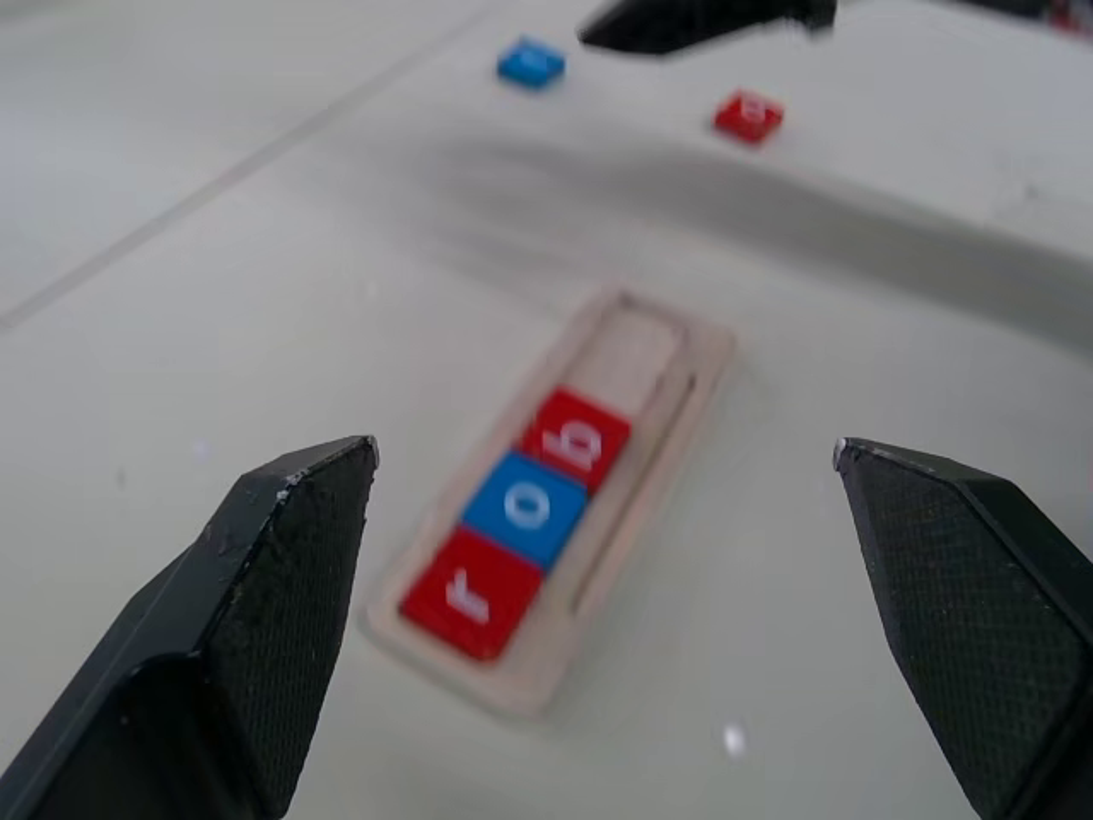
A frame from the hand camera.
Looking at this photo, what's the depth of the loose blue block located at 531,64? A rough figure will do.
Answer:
38 centimetres
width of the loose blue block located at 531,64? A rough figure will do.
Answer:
4 centimetres
